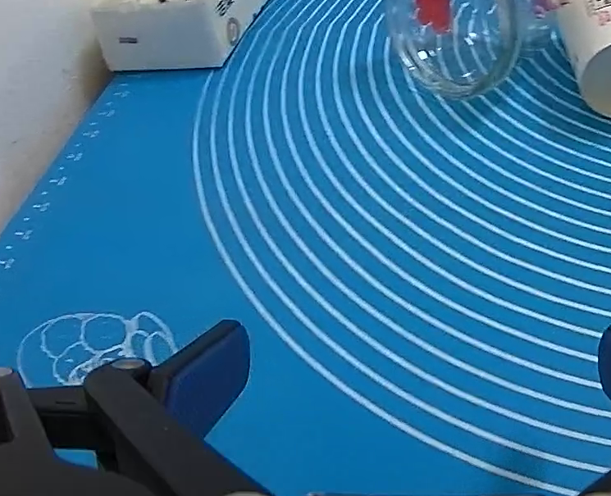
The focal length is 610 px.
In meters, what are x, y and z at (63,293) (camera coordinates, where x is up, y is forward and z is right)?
(-0.022, 0.262, -0.110)

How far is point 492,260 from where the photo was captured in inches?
8.76

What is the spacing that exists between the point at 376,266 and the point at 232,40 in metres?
0.197

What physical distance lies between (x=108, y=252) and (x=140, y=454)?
207mm

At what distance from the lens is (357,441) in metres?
0.190

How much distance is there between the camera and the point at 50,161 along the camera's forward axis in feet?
1.169

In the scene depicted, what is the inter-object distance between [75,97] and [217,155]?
0.139 meters

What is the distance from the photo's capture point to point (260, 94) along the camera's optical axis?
32.8cm

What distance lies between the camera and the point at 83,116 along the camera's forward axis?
14.97 inches

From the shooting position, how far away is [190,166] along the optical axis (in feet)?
0.986

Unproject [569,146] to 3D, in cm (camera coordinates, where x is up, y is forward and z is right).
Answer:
(4.5, 25.2, 11.7)

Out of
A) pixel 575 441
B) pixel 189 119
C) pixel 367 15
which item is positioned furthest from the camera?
pixel 367 15

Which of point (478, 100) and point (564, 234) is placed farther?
point (478, 100)

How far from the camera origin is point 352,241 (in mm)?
246

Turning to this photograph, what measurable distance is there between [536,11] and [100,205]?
0.750 ft

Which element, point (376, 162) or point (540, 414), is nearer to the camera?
point (540, 414)

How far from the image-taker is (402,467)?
18.0 cm

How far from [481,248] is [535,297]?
3.1cm

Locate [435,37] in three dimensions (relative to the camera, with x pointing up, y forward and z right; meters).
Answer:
(0.110, 0.300, 0.066)

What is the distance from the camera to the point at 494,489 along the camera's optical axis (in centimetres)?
16.7

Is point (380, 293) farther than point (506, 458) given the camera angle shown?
Yes

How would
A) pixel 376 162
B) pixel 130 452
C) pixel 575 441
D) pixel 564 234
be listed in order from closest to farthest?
pixel 130 452
pixel 575 441
pixel 564 234
pixel 376 162

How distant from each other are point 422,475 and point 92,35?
1.114 ft
